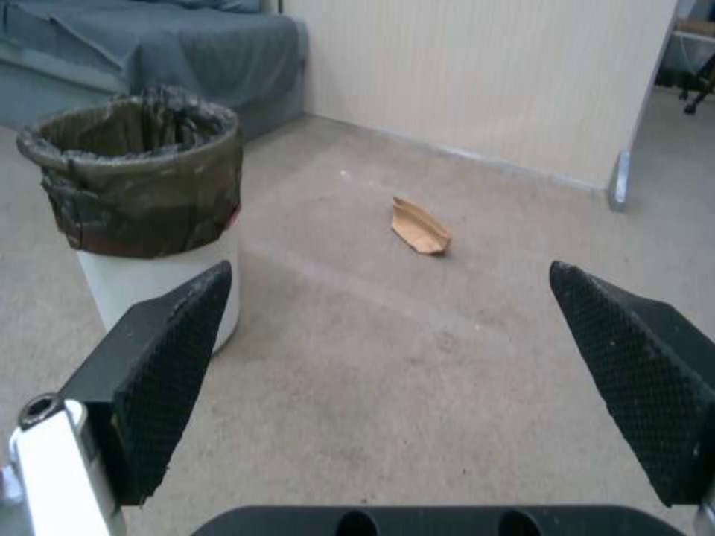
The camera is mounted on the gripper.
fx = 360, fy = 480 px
> In terms of distance to the camera, which is greater: point column 476, row 167 or the tan paper bag at column 419, row 226?
point column 476, row 167
> Estimate the distance from the camera to point column 53, row 94. (in cm) A rough figure will do.
107
> Quick one: depth of point column 449, row 313 (cm)? A rough figure will do.
66
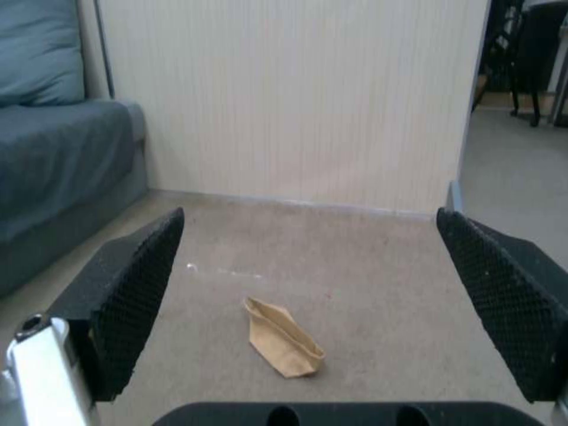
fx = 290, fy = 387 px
> In terms of distance to the camera, which is greater: the tan paper bag at column 283, row 339 or point column 28, row 97?
point column 28, row 97
> Estimate the distance from the camera to point column 397, row 110. (in cm) A rough figure will do.
97
> Quick one: depth of point column 318, row 145 (cm)? A rough figure will do.
107
